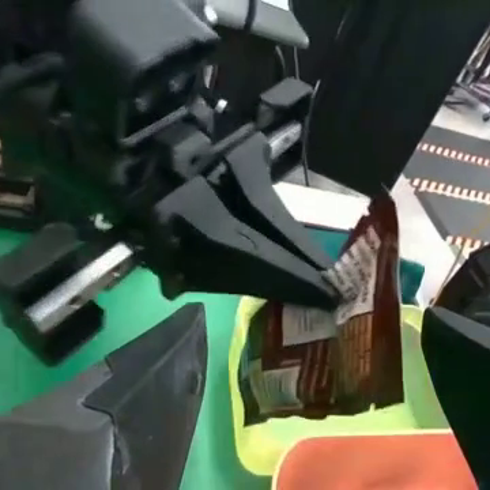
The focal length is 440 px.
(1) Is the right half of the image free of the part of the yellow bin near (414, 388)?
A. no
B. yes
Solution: A. no
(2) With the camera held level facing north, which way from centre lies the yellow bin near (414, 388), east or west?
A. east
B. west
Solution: A. east
